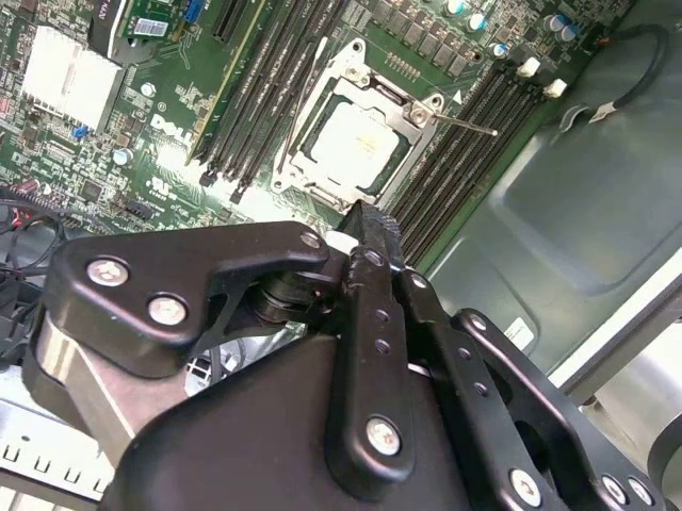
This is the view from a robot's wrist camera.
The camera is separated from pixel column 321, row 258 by 11.7cm.
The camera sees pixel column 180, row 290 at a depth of 7.8cm.
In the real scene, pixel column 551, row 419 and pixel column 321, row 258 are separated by 6.9cm, point to point.
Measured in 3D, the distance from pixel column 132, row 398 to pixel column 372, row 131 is 21.6cm.
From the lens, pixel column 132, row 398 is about 6.7cm away.
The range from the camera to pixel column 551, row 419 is 9.8cm.
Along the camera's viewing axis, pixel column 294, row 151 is 26.2cm out.
